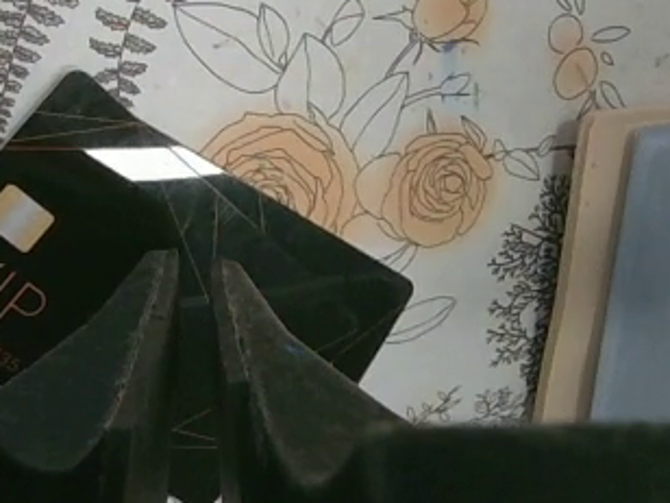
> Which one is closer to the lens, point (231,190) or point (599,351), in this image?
Point (231,190).
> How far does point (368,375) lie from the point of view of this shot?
Around 0.198 metres.
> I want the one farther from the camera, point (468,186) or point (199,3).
Point (468,186).
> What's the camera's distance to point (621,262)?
Around 0.213 metres.
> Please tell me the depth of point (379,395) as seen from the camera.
Around 0.202 metres.
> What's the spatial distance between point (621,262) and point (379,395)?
Around 0.065 metres.
